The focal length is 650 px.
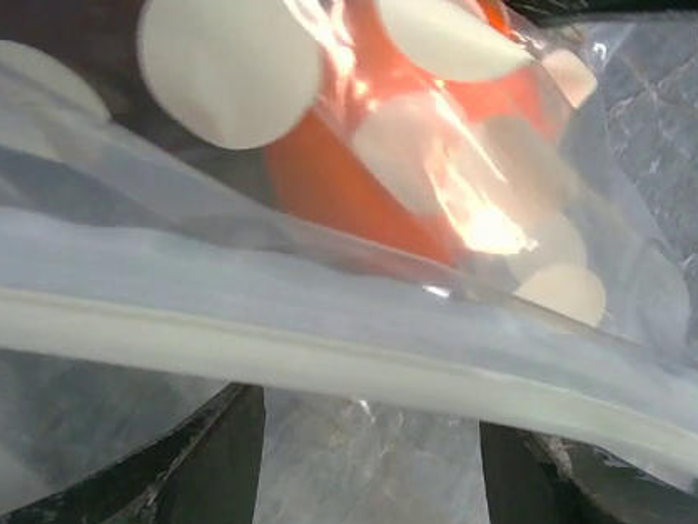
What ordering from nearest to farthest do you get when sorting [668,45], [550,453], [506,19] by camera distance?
1. [550,453]
2. [506,19]
3. [668,45]

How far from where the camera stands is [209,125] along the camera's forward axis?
0.402 ft

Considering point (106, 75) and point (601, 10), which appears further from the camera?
point (601, 10)

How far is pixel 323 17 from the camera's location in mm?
123

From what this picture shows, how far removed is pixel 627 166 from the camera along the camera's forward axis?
25.9 cm

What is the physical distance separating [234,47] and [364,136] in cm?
2.9

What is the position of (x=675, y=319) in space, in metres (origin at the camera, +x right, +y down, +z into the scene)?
(0.134, 0.024, 0.259)

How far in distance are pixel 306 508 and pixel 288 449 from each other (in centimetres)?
1.8

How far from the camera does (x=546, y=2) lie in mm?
175

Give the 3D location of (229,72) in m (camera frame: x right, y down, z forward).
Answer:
(-0.021, -0.034, 0.120)

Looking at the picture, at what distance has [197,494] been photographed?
93mm

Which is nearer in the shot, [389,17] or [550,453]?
[550,453]

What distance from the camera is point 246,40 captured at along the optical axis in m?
0.120

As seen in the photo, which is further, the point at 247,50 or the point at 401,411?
the point at 401,411

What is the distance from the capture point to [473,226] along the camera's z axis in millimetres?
138

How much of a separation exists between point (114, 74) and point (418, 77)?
5.6cm

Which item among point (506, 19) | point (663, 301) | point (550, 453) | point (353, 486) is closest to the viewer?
point (550, 453)

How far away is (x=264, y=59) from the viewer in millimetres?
121

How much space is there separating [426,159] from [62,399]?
10.7cm

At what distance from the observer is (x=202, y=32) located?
0.388 feet

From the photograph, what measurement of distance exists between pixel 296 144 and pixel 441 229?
3.5 cm

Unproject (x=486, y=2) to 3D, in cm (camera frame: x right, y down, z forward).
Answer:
(3.4, -6.3, 16.2)
